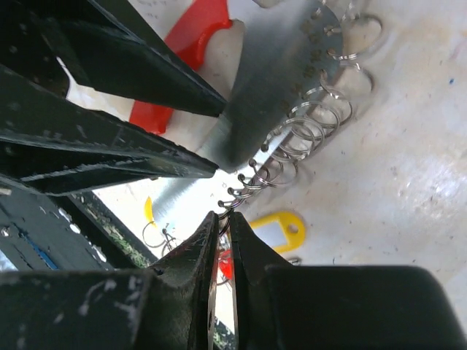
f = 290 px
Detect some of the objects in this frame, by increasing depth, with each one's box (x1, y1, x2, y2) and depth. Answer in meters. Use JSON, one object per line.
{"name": "metal key ring", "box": [327, 13, 384, 61], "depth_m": 0.116}
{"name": "metal key ring", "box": [320, 63, 376, 101], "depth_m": 0.125}
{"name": "metal key ring", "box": [304, 86, 355, 125], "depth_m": 0.127}
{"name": "metal plate with holes", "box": [150, 0, 342, 239], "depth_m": 0.128}
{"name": "metal key ring", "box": [292, 100, 341, 136], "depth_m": 0.131}
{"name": "metal key ring", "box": [288, 101, 335, 151], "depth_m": 0.136}
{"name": "metal key ring", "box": [272, 125, 316, 163], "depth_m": 0.142}
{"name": "metal key ring", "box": [238, 168, 270, 191], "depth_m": 0.154}
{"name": "yellow key tag", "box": [250, 211, 306, 254], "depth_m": 0.155}
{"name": "metal key ring", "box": [227, 187, 255, 199], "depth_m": 0.159}
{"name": "metal key ring", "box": [217, 198, 244, 210], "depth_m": 0.162}
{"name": "yellow key tag", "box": [144, 197, 157, 227], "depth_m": 0.199}

